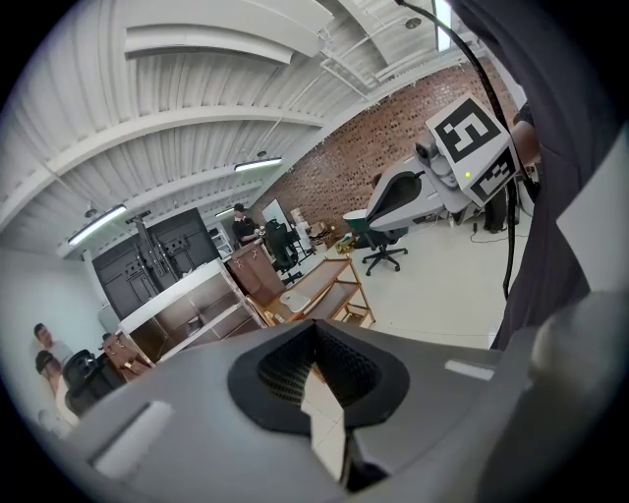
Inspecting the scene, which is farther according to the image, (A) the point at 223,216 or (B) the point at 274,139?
(A) the point at 223,216

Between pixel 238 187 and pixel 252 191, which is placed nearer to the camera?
pixel 238 187

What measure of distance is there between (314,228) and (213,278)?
10.555 feet

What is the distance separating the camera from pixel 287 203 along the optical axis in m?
4.925

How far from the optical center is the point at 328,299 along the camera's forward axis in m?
1.097

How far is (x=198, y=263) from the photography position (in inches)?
48.94

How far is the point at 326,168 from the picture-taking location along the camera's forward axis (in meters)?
3.420

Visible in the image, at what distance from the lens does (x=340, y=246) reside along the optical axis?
10.110ft

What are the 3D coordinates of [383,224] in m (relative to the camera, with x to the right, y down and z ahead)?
(0.089, -0.033, 0.179)

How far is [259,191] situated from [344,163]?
145.52 inches

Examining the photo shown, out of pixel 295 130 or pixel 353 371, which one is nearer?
pixel 353 371

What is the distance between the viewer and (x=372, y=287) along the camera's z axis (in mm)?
1665

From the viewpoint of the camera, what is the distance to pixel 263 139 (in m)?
2.649

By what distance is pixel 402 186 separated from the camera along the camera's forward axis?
7.05 inches

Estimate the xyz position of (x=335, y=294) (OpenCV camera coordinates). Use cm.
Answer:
(16.1, 34.5, 111.7)

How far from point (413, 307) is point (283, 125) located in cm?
368.7

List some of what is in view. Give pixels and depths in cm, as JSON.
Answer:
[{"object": "wooden stand", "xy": [339, 284], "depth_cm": 120.9}]

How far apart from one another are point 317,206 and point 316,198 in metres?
0.230
